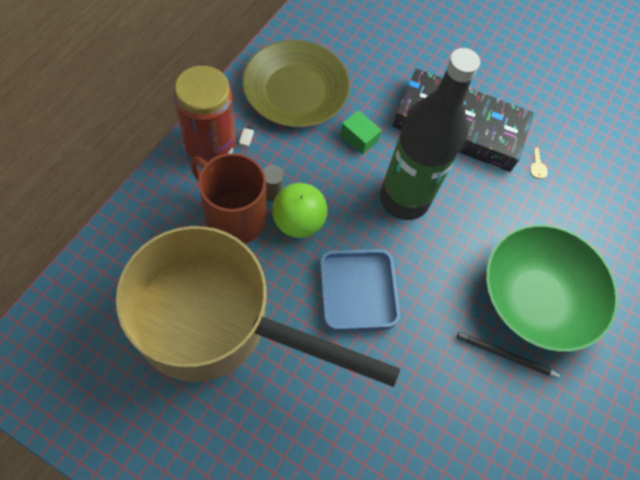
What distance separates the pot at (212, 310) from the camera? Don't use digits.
Eighty-one centimetres.
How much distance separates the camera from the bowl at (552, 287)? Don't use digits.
Eighty-six centimetres.
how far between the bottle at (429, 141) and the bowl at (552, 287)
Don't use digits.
Thirty centimetres.
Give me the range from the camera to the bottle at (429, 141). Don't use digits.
Seventy-two centimetres.
